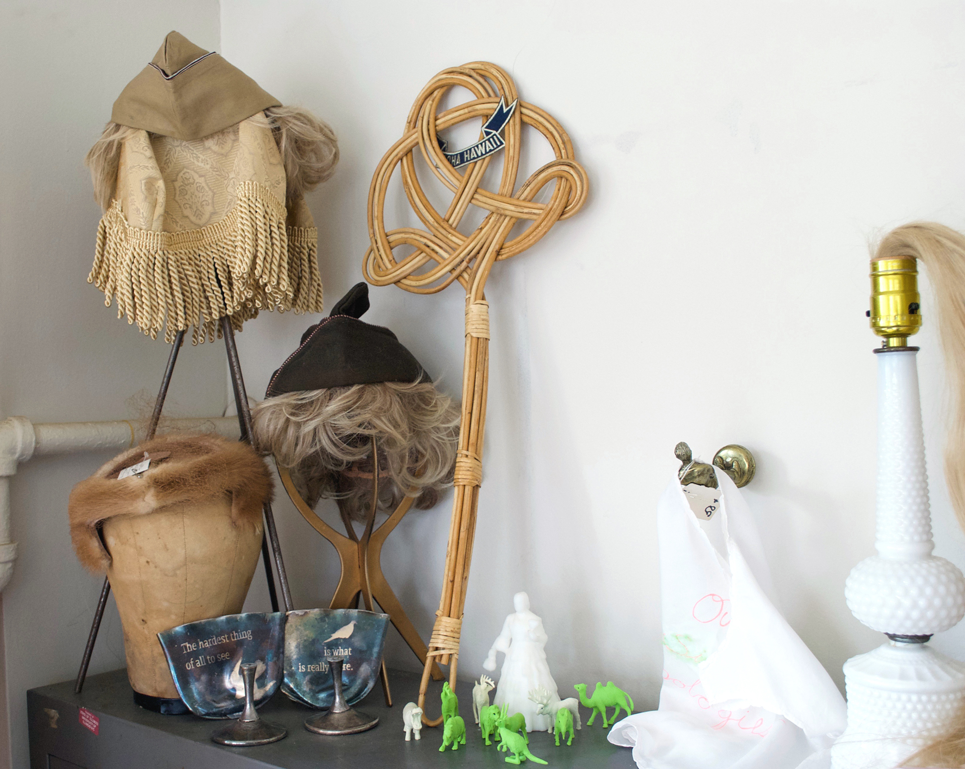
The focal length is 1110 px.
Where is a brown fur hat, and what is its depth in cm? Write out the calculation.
Location: (166, 487)
Edges: (69, 514), (262, 460)
Apparent span = √((262 - 69)² + (514 - 460)²) = 200 px
Real span ≈ 21.4 cm
Distance from the camera = focal length · real span / apparent span = 1110 · 21.4 / 200 = 118.8 cm
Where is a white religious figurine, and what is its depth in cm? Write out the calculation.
Location: (523, 665)
Edges: (516, 593), (529, 730)
Apparent span = √((529 - 516)² + (730 - 593)²) = 138 px
Real span ≈ 13.8 cm
Distance from the camera = focal length · real span / apparent span = 1110 · 13.8 / 138 = 111.0 cm
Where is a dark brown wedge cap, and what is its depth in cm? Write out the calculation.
Location: (345, 352)
Edges: (274, 373), (399, 342)
Apparent span = √((399 - 274)² + (373 - 342)²) = 129 px
Real span ≈ 14.3 cm
Distance from the camera = focal length · real span / apparent span = 1110 · 14.3 / 129 = 123.0 cm
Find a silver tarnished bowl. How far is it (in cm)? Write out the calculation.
Location: (224, 660)
Edges: (173, 678), (283, 639)
Apparent span = √((283 - 173)² + (678 - 639)²) = 117 px
Real span ≈ 12.4 cm
Distance from the camera = focal length · real span / apparent span = 1110 · 12.4 / 117 = 117.6 cm
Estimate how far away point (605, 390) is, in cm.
120.2
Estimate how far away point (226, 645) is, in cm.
118.2
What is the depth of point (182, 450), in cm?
120.7
